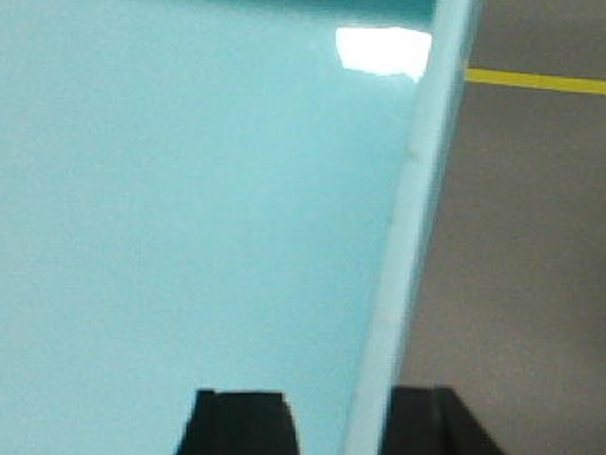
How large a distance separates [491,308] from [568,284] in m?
0.16

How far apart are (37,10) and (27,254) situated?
0.219 ft

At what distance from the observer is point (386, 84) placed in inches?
8.76

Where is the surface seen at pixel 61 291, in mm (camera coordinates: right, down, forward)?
(-63, 17, 219)

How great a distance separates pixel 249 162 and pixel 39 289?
0.212ft

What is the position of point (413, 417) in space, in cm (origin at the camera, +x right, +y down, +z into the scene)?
(1.4, 2.4, 10.4)

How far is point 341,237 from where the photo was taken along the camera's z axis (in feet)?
0.70

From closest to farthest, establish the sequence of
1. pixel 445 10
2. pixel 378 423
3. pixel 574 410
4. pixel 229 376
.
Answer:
pixel 378 423, pixel 445 10, pixel 229 376, pixel 574 410

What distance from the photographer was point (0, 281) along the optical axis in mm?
222

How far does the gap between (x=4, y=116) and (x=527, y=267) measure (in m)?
1.51

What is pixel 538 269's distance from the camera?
1.63 m

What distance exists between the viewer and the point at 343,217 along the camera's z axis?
0.703ft

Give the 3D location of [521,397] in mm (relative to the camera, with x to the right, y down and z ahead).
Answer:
(378, 295, 1441)

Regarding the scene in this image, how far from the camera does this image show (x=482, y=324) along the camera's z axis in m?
1.56

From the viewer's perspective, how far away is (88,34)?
0.23 metres

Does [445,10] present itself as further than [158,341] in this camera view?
No

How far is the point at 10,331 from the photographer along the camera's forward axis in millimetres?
218

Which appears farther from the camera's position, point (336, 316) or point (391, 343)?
point (336, 316)

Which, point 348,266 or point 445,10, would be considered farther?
point 348,266

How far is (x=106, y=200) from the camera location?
0.22 metres

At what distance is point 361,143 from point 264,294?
49 millimetres

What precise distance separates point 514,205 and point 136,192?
63.72 inches

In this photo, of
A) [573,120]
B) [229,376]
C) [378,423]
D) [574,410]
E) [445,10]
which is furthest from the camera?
[573,120]
